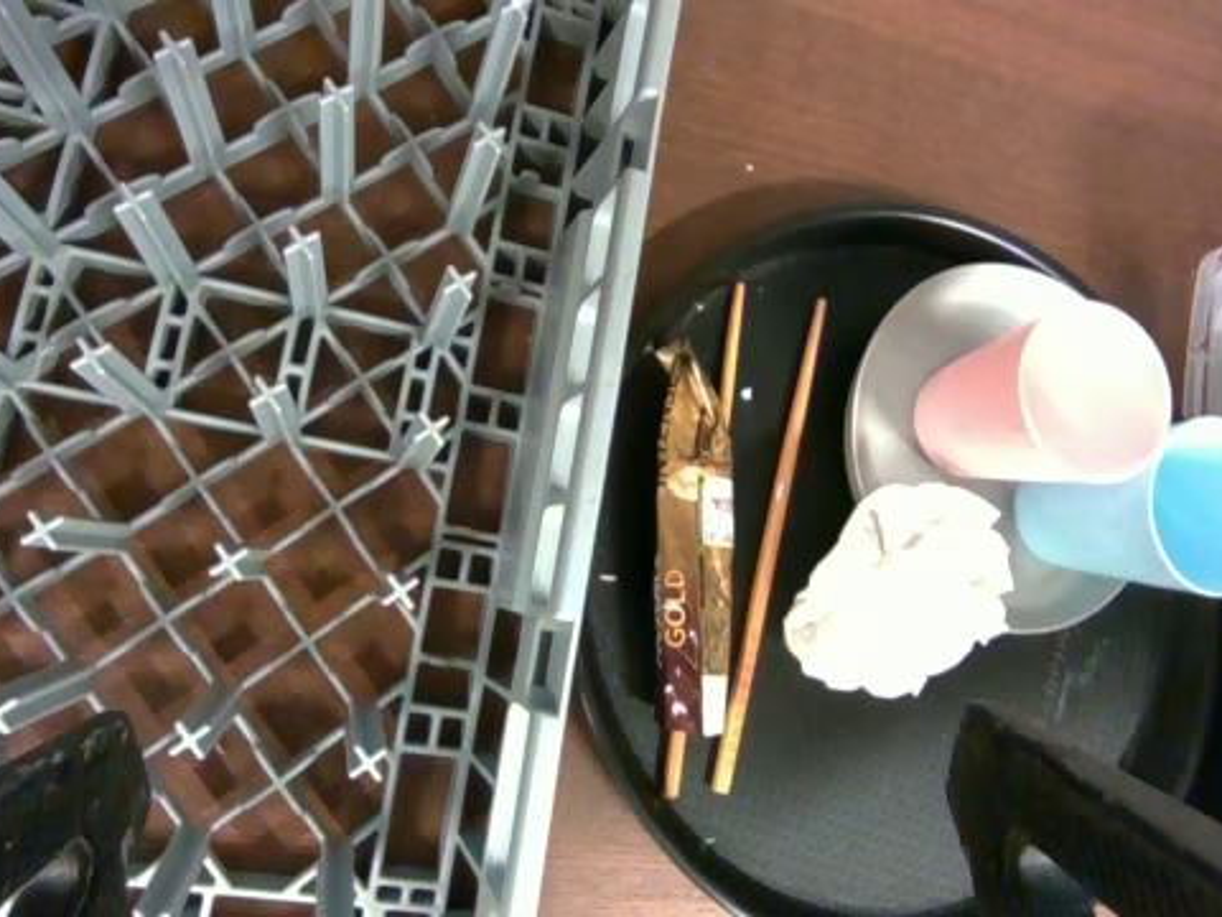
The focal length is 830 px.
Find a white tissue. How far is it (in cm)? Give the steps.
Pixel: (899, 607)
Endpoints: (851, 688), (978, 497)
Size in pixels = sqrt((978 - 851)**2 + (688 - 497)**2) = 229 px
Real size ~ 10.2 cm
Depth = focal length * real size / size in pixels = 830 * 10.2 / 229 = 37.0 cm
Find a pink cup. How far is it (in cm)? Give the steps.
Pixel: (1042, 408)
Endpoints: (1042, 317), (1042, 480)
Size in pixels = 480 - 317 = 163 px
Real size ~ 6.8 cm
Depth = focal length * real size / size in pixels = 830 * 6.8 / 163 = 34.6 cm
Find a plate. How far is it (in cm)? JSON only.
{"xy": [978, 301], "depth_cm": 41.8}
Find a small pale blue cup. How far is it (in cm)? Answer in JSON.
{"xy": [1172, 531], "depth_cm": 36.4}
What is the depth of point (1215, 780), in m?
0.416
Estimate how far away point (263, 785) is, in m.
0.326
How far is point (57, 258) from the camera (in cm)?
32.0
